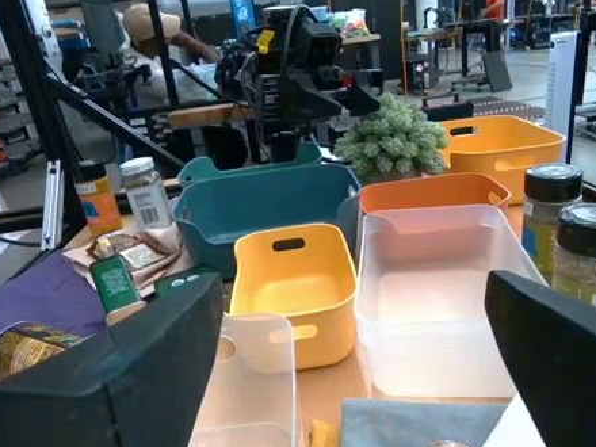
What's the depth of pixel [469, 130] in this frame? Measure in meters. No need to be exact.
=> around 0.72 m
What's the depth of pixel [210, 435] in this frame? Measure in meters. No need to be exact.
=> around 0.28 m
What's the depth of pixel [451, 73] in this frame? Measure in meters. No need to be exact.
=> around 3.92 m
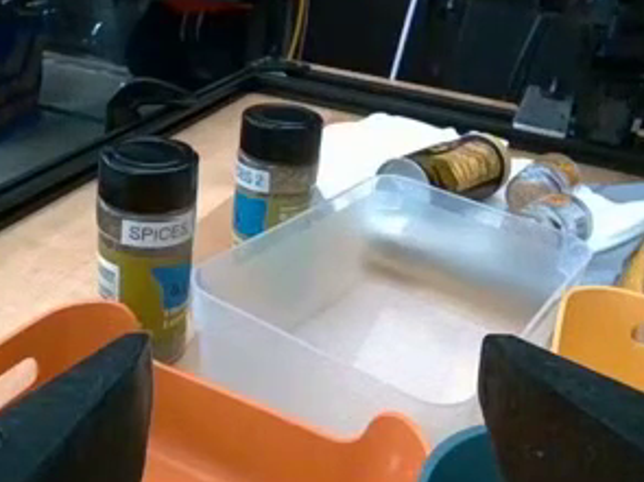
What's the depth of pixel [459, 49] in this frame? Measure in meters. No need to be exact.
=> around 1.17 m
What's the depth of pixel [300, 129] in this frame? Measure in meters. No need to be exact.
=> around 0.37 m
What's the depth of pixel [252, 206] in this frame? Measure in meters. No need to be exact.
=> around 0.39 m
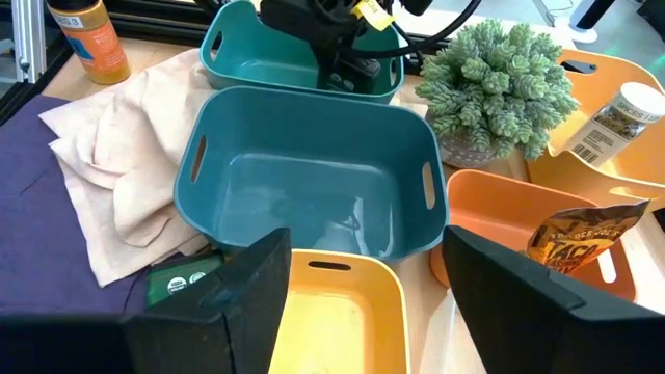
What's the depth of pixel [48, 172] in this frame? Measure in meters. No need to be exact.
=> around 0.32 m
What's the depth of pixel [260, 51] in this frame? Measure in meters. No need to be exact.
=> around 0.44 m
What's the depth of pixel [167, 276] in this frame? Measure in meters. No need to be exact.
=> around 0.25 m
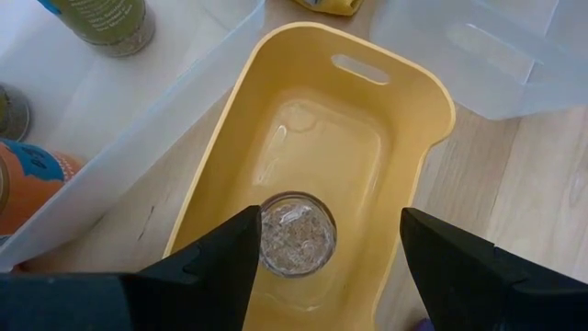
What's the depth of pixel [445, 312] in this frame? Measure in meters. No need to be exact.
=> around 0.08 m
What's the depth of pixel [567, 24] in this frame? Measure in meters. No need to be exact.
=> around 0.23 m
What's the depth of pixel [99, 161] in this frame? Measure in meters. No need to be exact.
=> around 0.12 m
